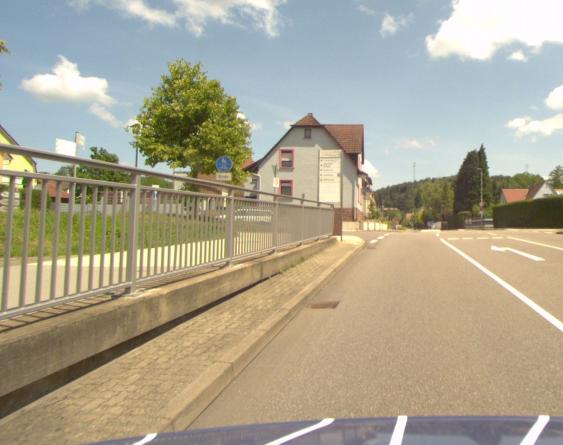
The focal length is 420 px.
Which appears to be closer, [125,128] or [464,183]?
[125,128]

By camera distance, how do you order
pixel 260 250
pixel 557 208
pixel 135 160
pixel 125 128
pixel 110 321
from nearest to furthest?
pixel 110 321 → pixel 260 250 → pixel 125 128 → pixel 135 160 → pixel 557 208

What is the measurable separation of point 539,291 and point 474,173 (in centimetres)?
6530

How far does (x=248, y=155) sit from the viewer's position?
23.3 m

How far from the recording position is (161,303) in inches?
209

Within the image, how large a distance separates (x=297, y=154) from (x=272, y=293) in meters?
32.7

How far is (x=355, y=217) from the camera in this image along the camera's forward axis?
37992mm

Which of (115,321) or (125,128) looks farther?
(125,128)

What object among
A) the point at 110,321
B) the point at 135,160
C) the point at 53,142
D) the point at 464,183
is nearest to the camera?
the point at 110,321

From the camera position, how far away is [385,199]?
41.9 m

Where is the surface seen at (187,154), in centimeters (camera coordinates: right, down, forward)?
(-387, -308, 2086)

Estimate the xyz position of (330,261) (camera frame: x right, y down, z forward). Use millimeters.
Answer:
(1461, 1113, 11987)

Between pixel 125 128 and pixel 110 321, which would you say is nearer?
pixel 110 321

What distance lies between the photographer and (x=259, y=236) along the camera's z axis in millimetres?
8571

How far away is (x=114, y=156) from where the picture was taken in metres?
64.5

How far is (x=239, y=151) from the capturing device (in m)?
21.6

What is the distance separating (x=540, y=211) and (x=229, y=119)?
92.4 ft

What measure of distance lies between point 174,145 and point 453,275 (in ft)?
53.9

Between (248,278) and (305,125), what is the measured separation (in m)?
33.2

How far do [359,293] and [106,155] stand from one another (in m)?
61.9

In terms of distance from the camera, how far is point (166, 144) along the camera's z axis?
22.6 meters

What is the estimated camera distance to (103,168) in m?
62.3

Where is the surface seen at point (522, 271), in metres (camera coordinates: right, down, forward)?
(5.91, 1.25, 9.26)
